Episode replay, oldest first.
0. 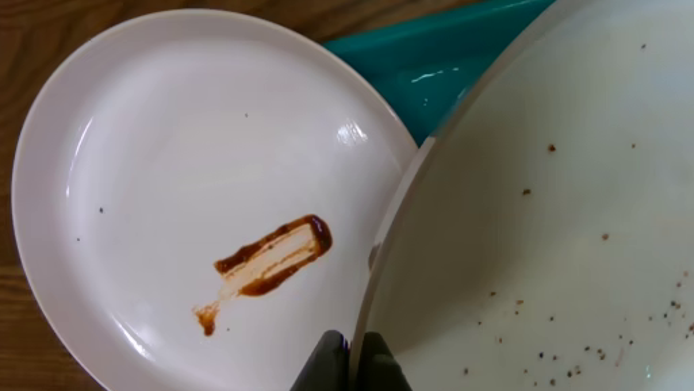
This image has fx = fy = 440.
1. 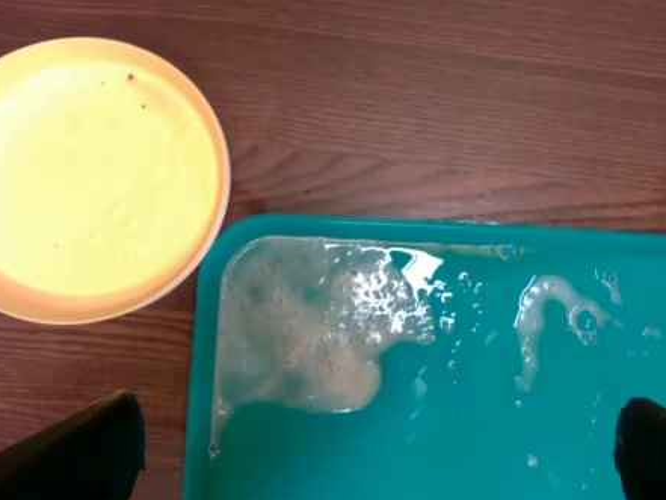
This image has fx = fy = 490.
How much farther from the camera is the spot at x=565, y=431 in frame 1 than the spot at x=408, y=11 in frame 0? 0.168 meters
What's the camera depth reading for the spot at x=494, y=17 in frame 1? 0.371 meters
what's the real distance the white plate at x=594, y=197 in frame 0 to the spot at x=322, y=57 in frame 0 0.101 meters
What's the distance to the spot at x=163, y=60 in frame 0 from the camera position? 0.178 meters
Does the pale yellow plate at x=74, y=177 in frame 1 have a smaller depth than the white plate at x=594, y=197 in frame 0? Nope
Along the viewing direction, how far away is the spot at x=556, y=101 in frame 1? 0.365 meters
